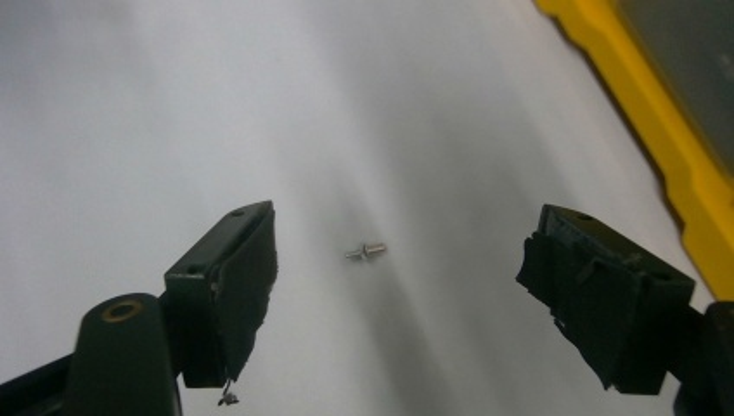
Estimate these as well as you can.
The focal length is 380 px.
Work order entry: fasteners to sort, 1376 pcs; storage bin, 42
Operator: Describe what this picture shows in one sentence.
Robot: A small silvery metal piece lies on a pale surface between two worn dark gripper fingers, with part of a yellow-edged object at the upper right.
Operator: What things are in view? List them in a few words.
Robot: Two dark gripper fingers, small metal piece, yellow-edged object
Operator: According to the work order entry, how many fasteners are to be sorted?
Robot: 1376 pcs
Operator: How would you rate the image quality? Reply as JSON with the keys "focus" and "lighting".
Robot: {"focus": "slightly soft", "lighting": "dim, with soft shadows"}
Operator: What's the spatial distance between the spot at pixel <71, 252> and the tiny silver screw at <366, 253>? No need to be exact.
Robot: Between the spot at pixel <71, 252> and the tiny silver screw at <366, 253>, the distance is 0.14 meters.
